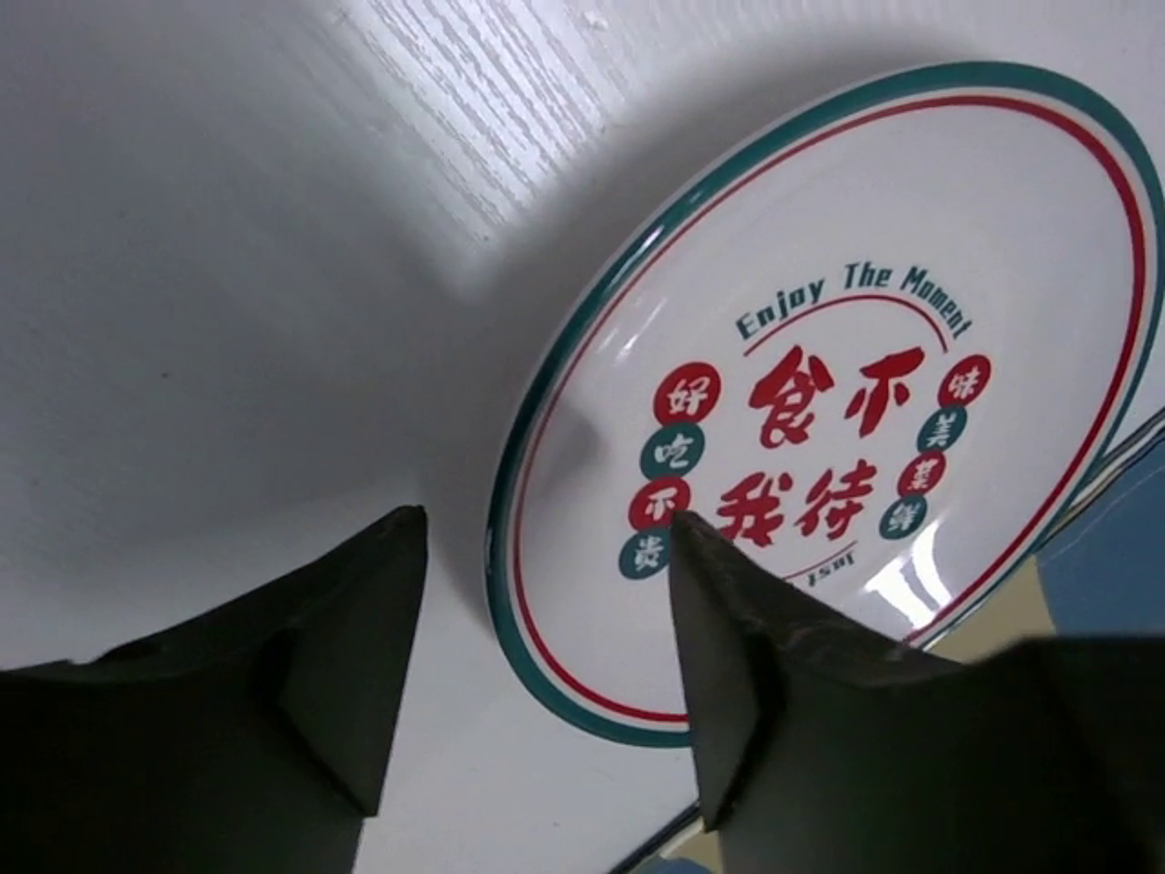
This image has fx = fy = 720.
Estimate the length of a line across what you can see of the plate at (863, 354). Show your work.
Actual size ~ 19.1 cm
Edges: (532, 693), (1115, 110)
Apparent size = sqrt((1115 - 532)**2 + (693 - 110)**2) = 824 px
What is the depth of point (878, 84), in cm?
13.3
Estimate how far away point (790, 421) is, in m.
0.195
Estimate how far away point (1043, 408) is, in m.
0.226
